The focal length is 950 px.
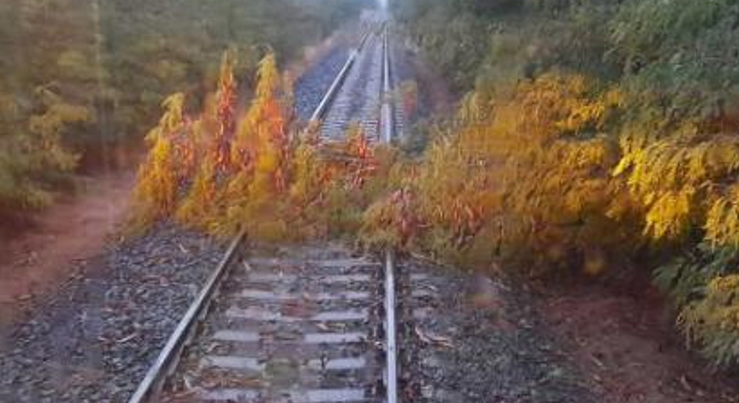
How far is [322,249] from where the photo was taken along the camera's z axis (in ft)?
36.4

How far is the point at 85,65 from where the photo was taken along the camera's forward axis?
1515 centimetres

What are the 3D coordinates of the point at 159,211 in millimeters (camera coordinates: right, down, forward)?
(-2782, 117, 12852)

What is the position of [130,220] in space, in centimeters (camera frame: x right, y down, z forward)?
(-314, 23, 1280)

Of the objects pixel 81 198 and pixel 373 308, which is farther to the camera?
pixel 81 198

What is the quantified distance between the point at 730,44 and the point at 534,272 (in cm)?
480

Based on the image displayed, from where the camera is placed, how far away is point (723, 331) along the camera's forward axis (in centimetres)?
687

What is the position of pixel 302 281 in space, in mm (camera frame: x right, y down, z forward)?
(-668, 800, 9811)

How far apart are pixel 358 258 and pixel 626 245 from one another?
2.93 meters

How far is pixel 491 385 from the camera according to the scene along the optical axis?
739 centimetres

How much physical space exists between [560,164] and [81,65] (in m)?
8.57

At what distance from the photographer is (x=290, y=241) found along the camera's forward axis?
11.4 meters

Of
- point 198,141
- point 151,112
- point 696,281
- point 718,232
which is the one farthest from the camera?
point 151,112

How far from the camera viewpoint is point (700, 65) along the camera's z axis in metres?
6.49

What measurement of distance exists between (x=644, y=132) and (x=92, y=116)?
1049cm

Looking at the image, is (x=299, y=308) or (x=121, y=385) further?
(x=299, y=308)

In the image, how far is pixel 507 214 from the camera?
10.4 metres

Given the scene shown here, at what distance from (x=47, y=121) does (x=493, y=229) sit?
242 inches

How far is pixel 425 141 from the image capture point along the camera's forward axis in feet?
50.1

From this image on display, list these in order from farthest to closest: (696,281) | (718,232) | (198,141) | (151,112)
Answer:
(151,112), (198,141), (696,281), (718,232)

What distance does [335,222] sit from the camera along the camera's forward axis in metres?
11.8

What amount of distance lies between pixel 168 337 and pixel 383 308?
1980mm

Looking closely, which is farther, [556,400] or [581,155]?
[581,155]
